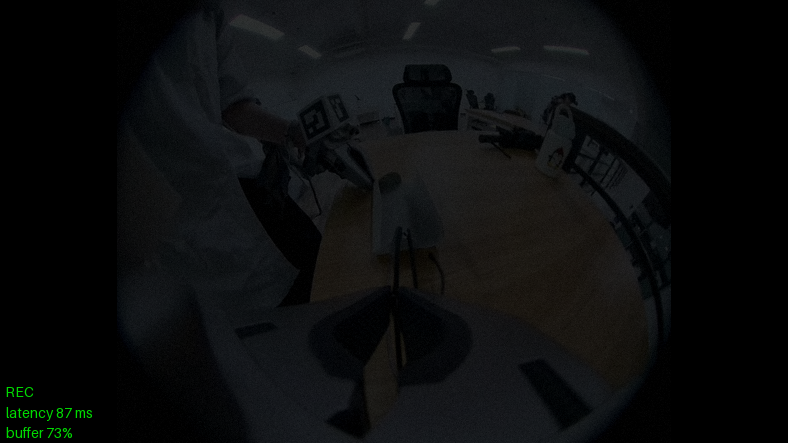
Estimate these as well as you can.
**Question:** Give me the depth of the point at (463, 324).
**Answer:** About 0.046 meters.

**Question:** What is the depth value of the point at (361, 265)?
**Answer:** About 0.175 meters.

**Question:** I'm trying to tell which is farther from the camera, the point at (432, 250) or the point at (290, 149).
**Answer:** The point at (290, 149).

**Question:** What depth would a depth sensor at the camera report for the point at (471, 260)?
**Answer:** About 0.157 meters.

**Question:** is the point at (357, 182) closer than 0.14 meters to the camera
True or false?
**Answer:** False.

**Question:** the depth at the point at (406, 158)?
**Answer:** About 0.360 meters.

